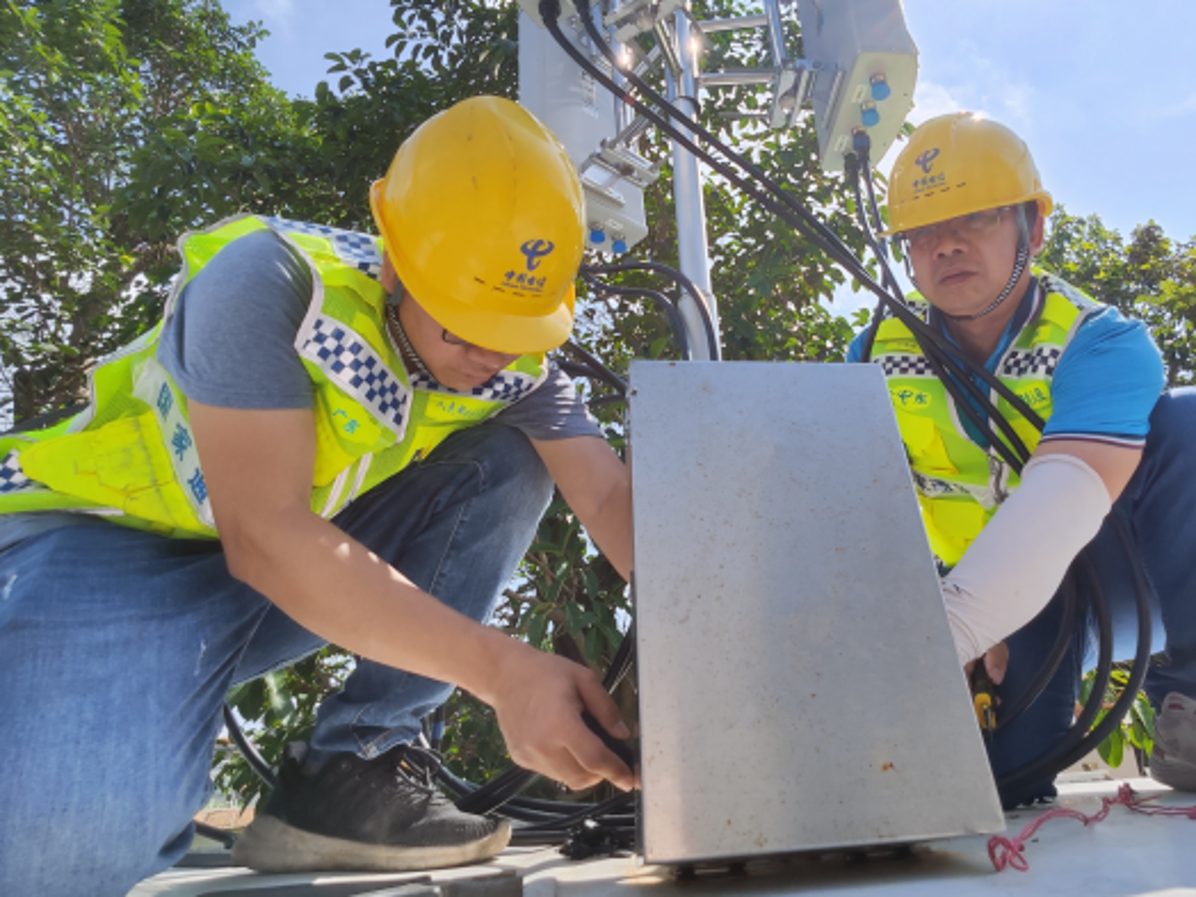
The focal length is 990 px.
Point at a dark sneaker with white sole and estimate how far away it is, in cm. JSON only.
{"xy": [364, 820], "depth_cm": 118.5}
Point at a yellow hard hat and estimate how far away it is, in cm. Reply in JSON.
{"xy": [487, 224], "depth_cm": 110.2}
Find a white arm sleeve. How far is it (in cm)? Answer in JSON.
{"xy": [1023, 553], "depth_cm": 111.5}
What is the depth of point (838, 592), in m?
0.90
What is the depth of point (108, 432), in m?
1.17
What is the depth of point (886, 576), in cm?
91.3
